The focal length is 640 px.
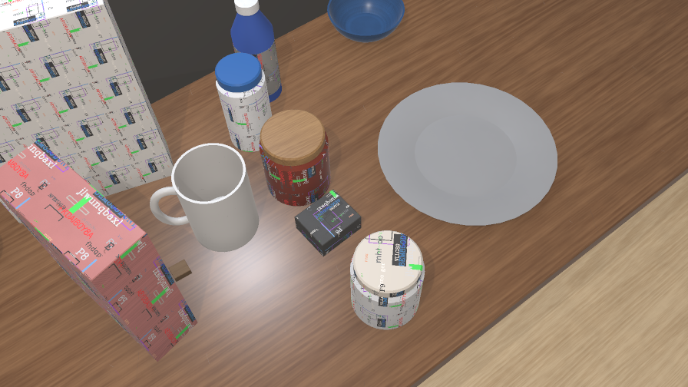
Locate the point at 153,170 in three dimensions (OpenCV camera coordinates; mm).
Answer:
(-253, -30, 841)

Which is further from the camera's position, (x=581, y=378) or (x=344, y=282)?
(x=581, y=378)

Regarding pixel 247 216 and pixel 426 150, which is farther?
pixel 426 150

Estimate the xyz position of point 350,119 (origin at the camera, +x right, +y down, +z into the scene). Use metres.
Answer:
(0.009, -0.106, 0.910)

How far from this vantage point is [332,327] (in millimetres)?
741

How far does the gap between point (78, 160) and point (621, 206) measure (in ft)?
2.25

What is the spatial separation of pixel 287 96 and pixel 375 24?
0.20 meters

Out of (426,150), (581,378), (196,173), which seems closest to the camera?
(196,173)

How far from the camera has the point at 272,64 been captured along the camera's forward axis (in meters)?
0.88

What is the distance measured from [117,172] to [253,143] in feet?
0.58

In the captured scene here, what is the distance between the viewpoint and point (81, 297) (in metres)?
0.77

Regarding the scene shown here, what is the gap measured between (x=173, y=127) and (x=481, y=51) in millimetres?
477

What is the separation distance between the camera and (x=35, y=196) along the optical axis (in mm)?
591

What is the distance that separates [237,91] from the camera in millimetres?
776

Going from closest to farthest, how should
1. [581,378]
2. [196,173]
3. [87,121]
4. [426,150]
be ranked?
[87,121]
[196,173]
[426,150]
[581,378]

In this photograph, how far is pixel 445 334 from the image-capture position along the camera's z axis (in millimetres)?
733

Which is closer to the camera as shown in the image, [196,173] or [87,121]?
[87,121]

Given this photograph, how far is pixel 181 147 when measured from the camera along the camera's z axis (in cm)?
89.0

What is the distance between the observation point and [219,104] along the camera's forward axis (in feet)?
3.05

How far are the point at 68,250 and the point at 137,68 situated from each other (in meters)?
0.69

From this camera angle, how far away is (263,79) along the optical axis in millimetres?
797

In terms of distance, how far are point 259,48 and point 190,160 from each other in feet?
0.62

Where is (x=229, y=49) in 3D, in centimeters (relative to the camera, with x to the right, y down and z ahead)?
(-23.1, -29.1, 128.5)
